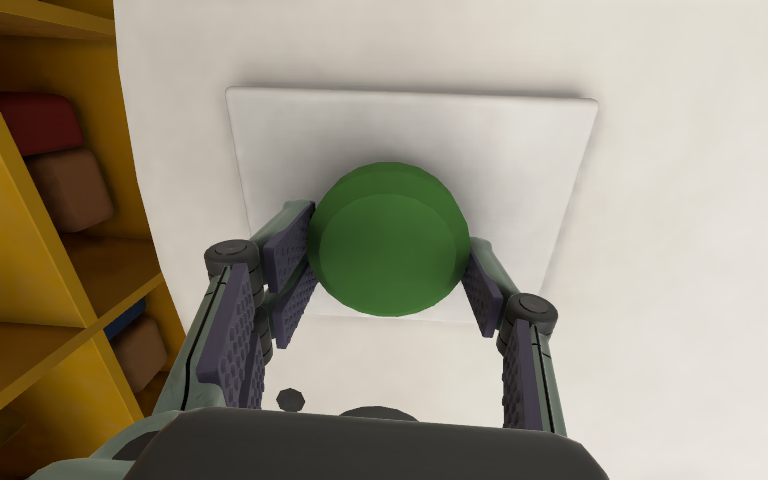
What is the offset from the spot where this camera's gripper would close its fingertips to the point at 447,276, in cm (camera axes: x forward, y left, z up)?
(-0.8, -2.5, -0.4)

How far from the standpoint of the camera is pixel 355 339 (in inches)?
8.46

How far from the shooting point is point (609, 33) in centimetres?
13.0

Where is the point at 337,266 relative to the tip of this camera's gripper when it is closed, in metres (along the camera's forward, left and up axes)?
(-0.008, 0.021, 0.000)

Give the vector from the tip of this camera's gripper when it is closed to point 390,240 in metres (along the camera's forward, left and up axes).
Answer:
(-0.014, -0.001, 0.011)

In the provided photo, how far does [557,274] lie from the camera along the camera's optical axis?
184 millimetres

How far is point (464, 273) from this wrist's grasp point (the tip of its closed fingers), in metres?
0.035

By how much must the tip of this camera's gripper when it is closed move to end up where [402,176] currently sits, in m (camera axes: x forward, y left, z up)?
(-0.021, -0.006, 0.035)

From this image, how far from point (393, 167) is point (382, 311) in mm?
63

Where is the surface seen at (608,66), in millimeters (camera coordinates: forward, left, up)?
(136, -102, 79)

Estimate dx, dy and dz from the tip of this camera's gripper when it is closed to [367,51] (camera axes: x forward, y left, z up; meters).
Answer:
(0.005, 0.009, 0.097)

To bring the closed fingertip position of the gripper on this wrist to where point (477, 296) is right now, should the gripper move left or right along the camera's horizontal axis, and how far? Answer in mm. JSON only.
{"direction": "right", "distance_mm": 35}

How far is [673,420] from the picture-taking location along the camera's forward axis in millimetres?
238

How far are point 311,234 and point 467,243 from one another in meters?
0.064

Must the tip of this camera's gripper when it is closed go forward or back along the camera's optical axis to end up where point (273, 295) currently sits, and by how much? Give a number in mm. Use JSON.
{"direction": "back", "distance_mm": 19}

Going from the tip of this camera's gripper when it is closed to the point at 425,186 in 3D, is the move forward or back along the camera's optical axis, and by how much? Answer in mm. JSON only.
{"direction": "back", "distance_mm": 20}

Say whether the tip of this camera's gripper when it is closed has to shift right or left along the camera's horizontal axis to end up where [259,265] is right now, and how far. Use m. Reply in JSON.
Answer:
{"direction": "left", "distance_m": 0.041}

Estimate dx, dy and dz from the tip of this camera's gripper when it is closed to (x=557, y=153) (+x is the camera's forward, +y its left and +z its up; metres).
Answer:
(0.007, -0.080, 0.051)

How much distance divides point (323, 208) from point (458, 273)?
6.3 centimetres

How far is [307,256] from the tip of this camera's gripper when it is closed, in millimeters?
38
